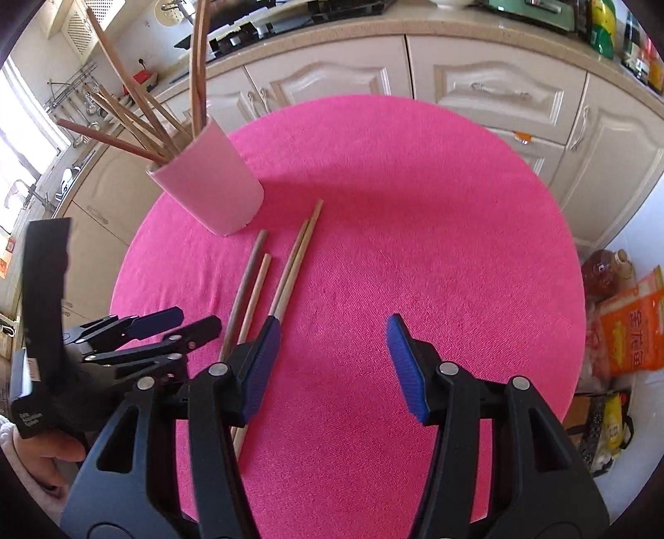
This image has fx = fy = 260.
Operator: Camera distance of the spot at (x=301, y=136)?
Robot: ~31.0 cm.
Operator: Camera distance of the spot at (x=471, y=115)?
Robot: ~46.1 cm.
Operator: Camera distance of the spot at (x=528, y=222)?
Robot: ~17.6 cm.
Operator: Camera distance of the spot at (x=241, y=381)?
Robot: ~7.2 cm.
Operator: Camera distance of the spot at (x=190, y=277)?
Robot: ~24.6 cm.
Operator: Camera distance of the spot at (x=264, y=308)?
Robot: ~20.5 cm.
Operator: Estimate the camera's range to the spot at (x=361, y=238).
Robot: ~21.3 cm.
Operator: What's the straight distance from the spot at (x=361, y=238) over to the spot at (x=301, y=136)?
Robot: ~18.5 cm.
